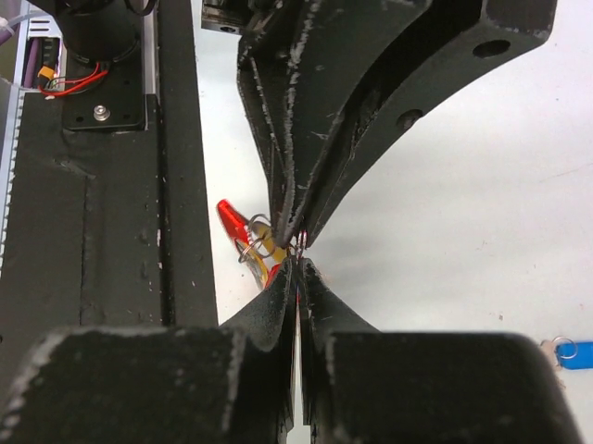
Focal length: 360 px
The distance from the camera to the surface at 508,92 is forty-two centimetres.
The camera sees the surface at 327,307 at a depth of nine centimetres.
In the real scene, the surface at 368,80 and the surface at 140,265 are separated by twenty-six centimetres, point to point.
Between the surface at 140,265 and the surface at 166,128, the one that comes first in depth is the surface at 140,265.
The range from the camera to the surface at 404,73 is nine centimetres.
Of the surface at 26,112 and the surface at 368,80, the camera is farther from the surface at 26,112.
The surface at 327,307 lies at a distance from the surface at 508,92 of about forty-five centimetres.
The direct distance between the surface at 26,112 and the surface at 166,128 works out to twelve centimetres.
